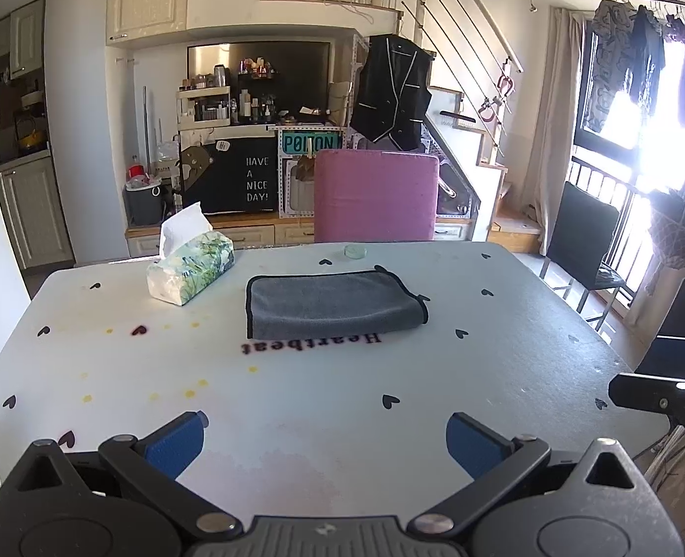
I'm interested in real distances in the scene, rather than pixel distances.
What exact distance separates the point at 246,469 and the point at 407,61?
221.2 centimetres

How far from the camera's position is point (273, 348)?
0.55 meters

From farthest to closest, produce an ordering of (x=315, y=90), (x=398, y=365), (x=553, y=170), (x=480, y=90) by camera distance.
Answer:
(x=553, y=170) > (x=315, y=90) > (x=480, y=90) > (x=398, y=365)

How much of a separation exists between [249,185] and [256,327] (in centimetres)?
186.0

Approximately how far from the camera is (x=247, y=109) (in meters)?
2.02

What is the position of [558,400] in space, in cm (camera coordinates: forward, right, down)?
(48.8, 34.6, 17.9)

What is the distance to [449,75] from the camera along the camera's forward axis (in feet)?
6.66

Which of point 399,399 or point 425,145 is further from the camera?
point 425,145

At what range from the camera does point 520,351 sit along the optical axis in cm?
58.7

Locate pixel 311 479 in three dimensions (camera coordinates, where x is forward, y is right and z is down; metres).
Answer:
(0.361, -0.033, 0.219)

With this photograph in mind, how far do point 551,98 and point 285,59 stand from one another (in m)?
2.15

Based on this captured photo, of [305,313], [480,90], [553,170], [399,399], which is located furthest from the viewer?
[553,170]

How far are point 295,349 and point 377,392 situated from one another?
0.14 metres

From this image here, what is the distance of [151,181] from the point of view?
2.09 meters

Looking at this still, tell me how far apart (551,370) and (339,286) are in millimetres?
420

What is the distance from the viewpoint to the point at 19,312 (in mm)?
974

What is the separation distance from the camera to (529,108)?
2.67 metres

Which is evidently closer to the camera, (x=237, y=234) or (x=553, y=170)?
(x=237, y=234)

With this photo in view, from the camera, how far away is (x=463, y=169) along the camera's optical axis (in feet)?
7.88

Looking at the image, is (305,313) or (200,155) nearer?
(305,313)

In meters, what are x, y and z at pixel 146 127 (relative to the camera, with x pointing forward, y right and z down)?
(2.169, -1.338, -1.107)

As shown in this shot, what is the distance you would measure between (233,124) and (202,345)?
1.91 metres

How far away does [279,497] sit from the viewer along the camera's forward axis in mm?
338
